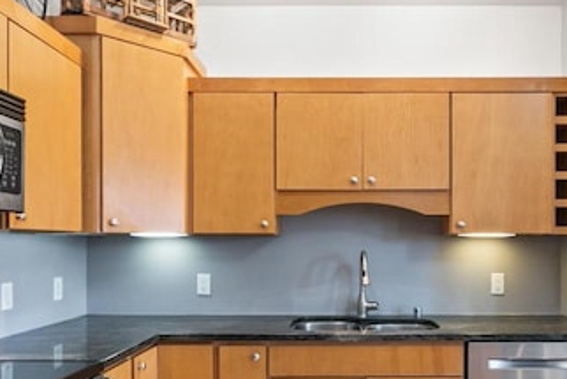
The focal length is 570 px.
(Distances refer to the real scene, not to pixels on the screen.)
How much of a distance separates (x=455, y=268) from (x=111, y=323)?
1881 mm

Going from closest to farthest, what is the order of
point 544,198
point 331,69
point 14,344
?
point 14,344, point 544,198, point 331,69

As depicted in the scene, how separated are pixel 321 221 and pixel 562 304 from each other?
56.7 inches

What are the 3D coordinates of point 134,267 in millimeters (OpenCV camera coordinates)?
(-836, 450, 3328)

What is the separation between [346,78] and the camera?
302 centimetres

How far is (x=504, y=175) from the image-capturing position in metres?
2.85

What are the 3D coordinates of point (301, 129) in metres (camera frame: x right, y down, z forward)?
(0.10, -0.30, 2.98)

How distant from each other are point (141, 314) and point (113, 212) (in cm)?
90

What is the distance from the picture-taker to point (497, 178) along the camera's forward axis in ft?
9.35

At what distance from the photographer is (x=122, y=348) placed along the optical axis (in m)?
2.24

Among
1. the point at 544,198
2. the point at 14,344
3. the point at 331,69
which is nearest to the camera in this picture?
the point at 14,344

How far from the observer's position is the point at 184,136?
300 centimetres

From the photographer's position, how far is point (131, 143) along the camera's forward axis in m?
2.74

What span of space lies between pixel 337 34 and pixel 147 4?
1.10 meters

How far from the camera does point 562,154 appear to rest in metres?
2.93

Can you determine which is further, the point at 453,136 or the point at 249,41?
the point at 249,41

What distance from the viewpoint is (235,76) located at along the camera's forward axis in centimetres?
339

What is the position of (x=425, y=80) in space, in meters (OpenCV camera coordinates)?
(0.73, -0.55, 2.92)

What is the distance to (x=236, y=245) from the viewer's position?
3.30 m

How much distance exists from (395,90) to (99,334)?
1850 mm

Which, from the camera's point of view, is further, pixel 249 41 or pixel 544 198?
pixel 249 41

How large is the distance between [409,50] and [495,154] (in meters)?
0.85

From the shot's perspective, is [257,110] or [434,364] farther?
[257,110]
